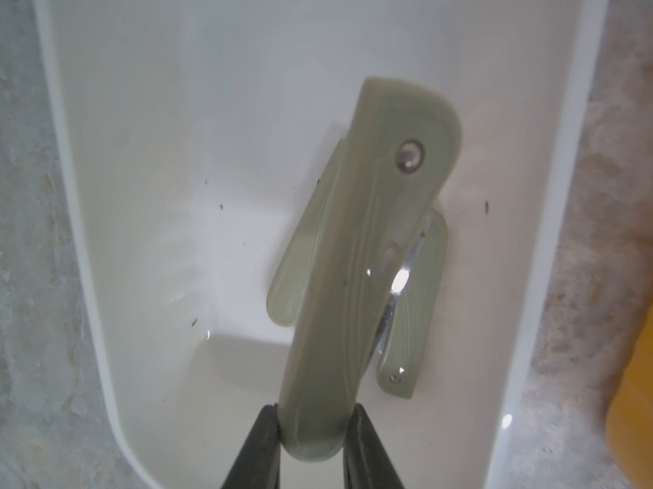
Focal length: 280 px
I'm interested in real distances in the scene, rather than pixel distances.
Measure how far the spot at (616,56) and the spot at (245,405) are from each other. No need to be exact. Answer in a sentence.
The spot at (616,56) and the spot at (245,405) sit about 24 centimetres from each other.
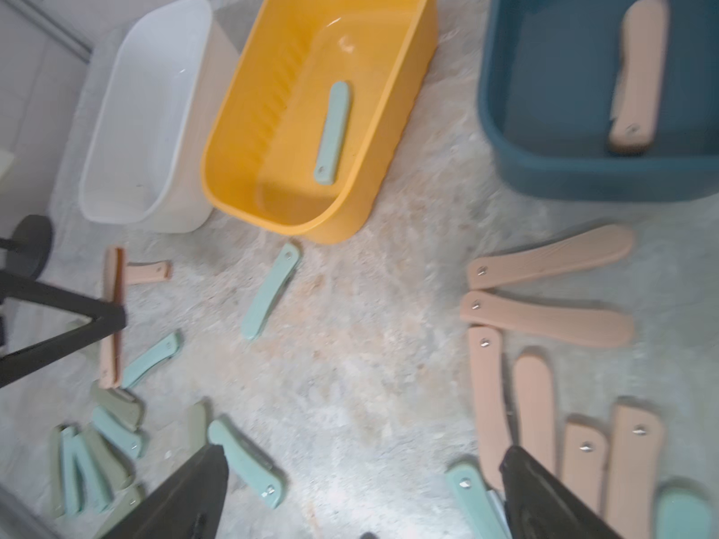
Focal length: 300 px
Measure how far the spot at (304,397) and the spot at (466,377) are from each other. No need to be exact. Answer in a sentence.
The spot at (304,397) and the spot at (466,377) sit about 14 centimetres from each other.
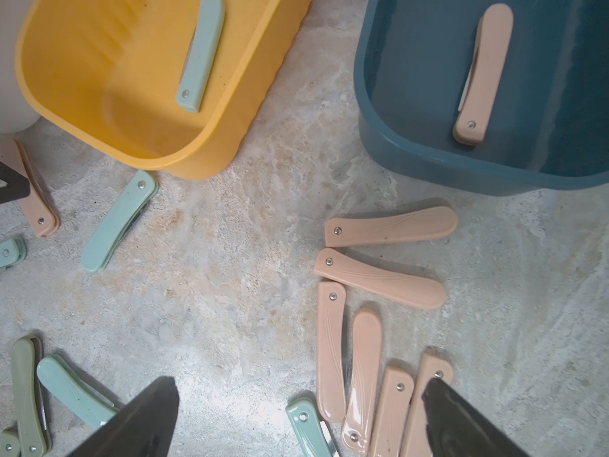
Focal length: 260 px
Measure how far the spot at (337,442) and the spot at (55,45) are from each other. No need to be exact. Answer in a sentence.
The spot at (337,442) and the spot at (55,45) sit about 36 centimetres from each other.
